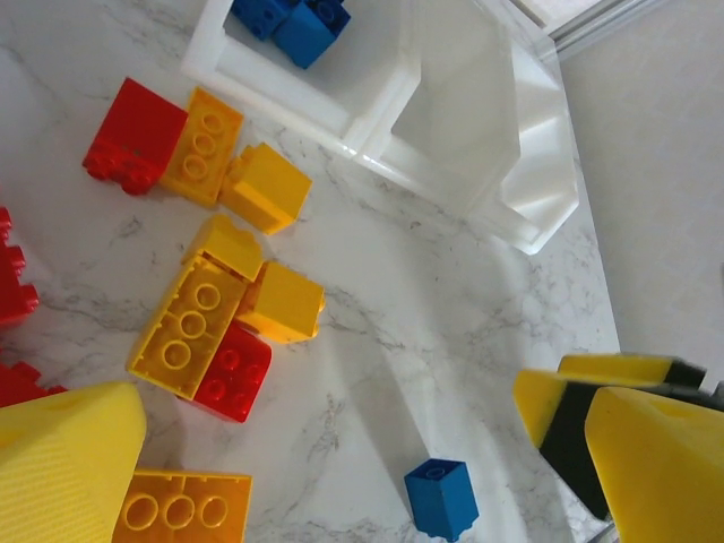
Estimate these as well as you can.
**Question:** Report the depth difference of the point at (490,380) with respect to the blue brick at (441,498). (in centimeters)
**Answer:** Estimated 11.6 centimeters.

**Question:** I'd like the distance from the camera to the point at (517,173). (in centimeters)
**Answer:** The point at (517,173) sits about 47.1 centimeters away.

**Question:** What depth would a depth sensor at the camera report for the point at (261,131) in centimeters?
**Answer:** Around 29.3 centimeters.

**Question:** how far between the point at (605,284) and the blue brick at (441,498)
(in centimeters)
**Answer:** Just about 49.1 centimeters.

